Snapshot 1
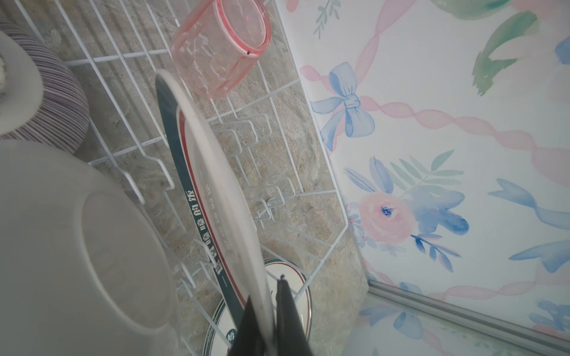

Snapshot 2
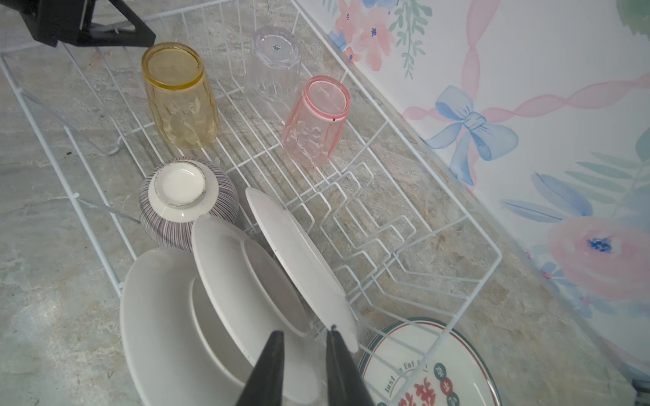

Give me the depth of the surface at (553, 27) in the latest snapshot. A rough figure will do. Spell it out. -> thirteen inches
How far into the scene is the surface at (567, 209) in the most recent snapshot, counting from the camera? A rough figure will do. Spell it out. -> sixteen inches
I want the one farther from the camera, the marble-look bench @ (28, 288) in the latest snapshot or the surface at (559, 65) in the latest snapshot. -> the surface at (559, 65) in the latest snapshot
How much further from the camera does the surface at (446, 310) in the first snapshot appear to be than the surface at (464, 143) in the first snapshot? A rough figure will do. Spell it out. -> six inches
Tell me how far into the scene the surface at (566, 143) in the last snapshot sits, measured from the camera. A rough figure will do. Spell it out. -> fifteen inches
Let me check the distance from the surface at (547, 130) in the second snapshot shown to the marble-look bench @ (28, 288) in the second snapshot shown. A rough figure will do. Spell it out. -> twenty-seven inches
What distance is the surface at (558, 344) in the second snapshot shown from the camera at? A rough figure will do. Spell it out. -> seventeen inches
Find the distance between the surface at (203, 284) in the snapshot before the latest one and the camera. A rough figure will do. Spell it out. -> ten inches
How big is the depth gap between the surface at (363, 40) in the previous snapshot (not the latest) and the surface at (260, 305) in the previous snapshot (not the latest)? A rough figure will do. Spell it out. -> eleven inches
